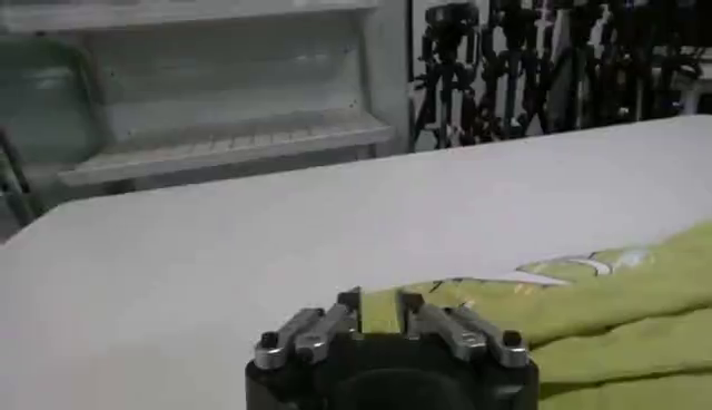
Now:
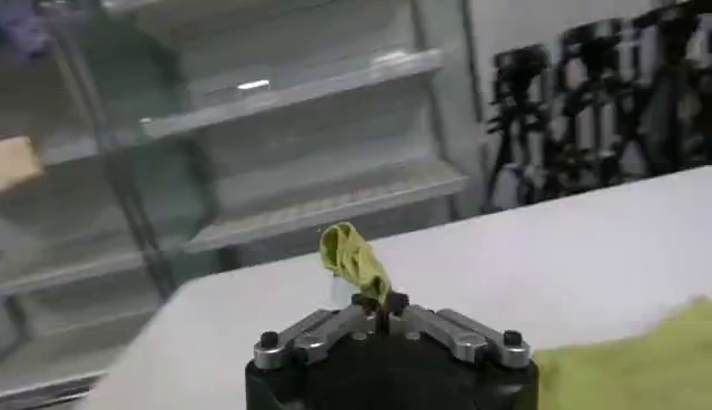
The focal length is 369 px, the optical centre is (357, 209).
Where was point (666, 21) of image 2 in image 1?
[578, 6]
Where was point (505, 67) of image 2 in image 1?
[439, 22]
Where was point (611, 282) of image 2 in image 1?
[527, 215]
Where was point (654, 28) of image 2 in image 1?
[567, 11]
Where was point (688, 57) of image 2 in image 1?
[590, 42]
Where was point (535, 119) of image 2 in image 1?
[460, 79]
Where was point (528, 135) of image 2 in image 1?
[452, 93]
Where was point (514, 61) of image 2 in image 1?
[448, 16]
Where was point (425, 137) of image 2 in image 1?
[351, 87]
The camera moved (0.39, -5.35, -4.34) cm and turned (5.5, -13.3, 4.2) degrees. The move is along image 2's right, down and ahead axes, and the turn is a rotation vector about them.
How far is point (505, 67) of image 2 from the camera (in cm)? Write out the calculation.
Match in image 1: (439, 22)
Lens distortion: small
Corrected for the turn = (439, 22) rotated by (-5.5, 13.3, -4.2) degrees = (516, 44)
Shift in y = 44 − 67 = -23 px
Pixels from centre = 44 − 209 = -165 px
Depth = (focal length × move down − pixels from centre × move ahead) ÷ shift = (369 × (-5.35) − (-165) × (-4.34)) ÷ (-23) = (-1974.15 − 716.1) ÷ (-23) = -2690.25 ÷ (-23) = 117.0 cm
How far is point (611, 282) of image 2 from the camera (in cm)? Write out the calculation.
Match in image 1: (527, 215)
Lens distortion: small
Corrected for the turn = (527, 215) rotated by (-5.5, 13.3, -4.2) degrees = (648, 236)
Shift in y = 236 − 282 = -46 px
Pixels from centre = 236 − 209 = 27 px
Depth = (focal length × move down − pixels from centre × move ahead) ÷ shift = (369 × (-5.35) − 27 × (-4.34)) ÷ (-46) = (-1974.15 − (-117.18)) ÷ (-46) = -1856.97 ÷ (-46) = 40.4 cm
